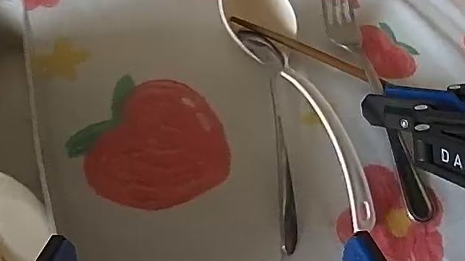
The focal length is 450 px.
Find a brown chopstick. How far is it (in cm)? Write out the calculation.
Location: (238, 21)
Opposite edges: (231, 17), (365, 75)
Apparent size = √((365 − 231)² + (75 − 17)²) = 146 px
Actual size ≈ 9.2 cm
Distance from the camera = focal length × actual size ÷ apparent size = 450 × 9.2 ÷ 146 = 28.4 cm
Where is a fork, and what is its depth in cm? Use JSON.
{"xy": [340, 8], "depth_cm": 30.9}
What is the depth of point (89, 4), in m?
0.283
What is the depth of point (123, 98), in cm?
24.7
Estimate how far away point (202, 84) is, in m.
0.259
